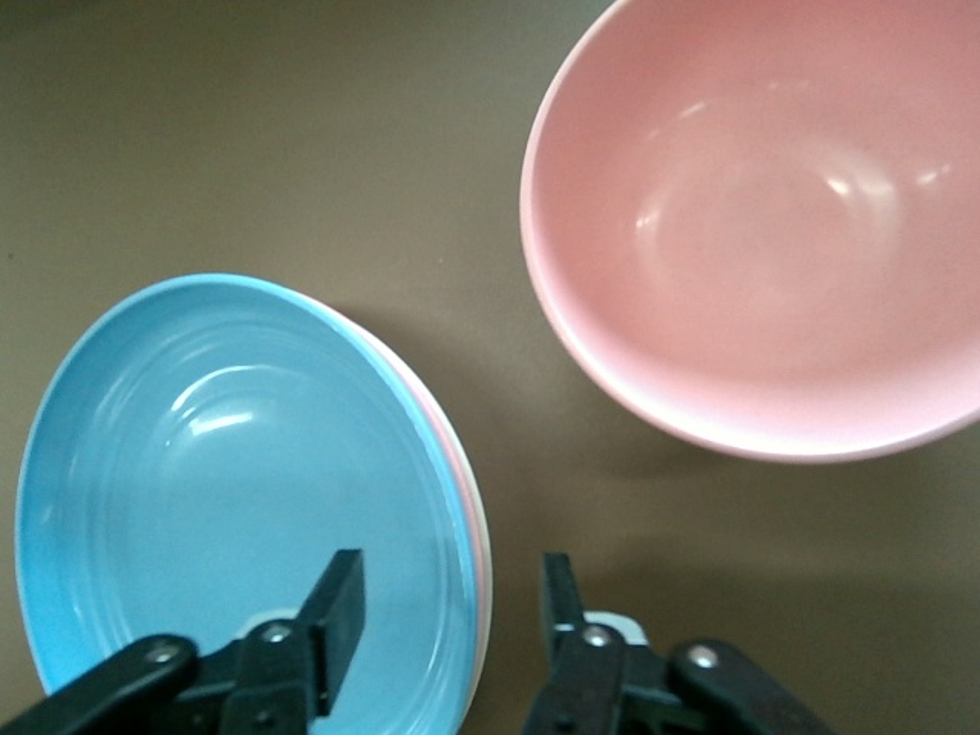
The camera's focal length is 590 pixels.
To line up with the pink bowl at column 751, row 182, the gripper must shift right.
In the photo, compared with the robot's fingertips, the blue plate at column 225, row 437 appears higher.
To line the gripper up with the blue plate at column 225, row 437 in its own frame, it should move 9.5cm left and 2.5cm up.
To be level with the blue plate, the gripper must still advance 7.4cm.
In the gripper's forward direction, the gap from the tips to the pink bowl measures 4.0cm.
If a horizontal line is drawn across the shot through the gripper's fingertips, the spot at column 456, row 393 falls above it.
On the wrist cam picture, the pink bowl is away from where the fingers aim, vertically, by 11.6cm up.
